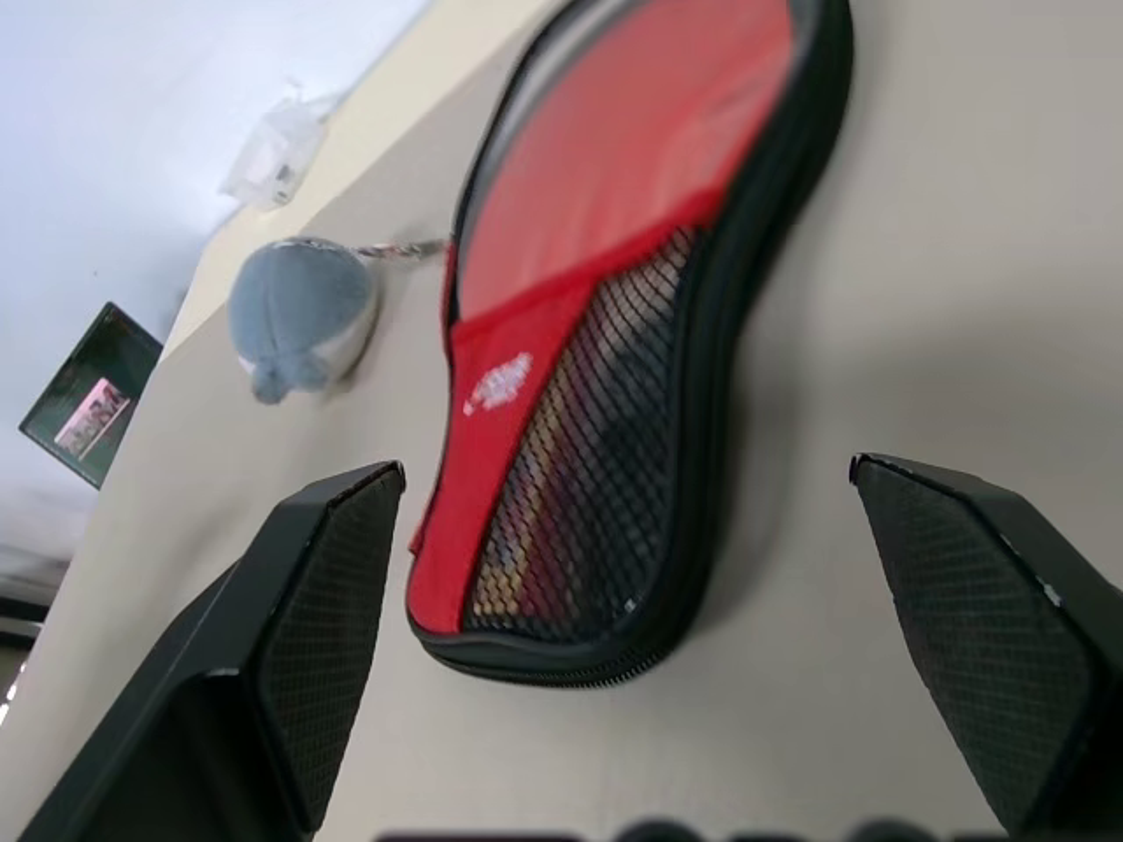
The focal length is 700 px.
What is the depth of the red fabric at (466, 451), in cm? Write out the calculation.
Real size ~ 10.9 cm
Edges: (407, 601), (530, 292)
Size in the image = sqrt((530 - 407)**2 + (601 - 292)**2) = 333 px
Distance from the camera = focal length * real size / size in the image = 700 * 10.9 / 333 = 22.9 cm
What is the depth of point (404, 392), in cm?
32.5
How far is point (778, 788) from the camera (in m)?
0.136
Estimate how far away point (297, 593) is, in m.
0.067
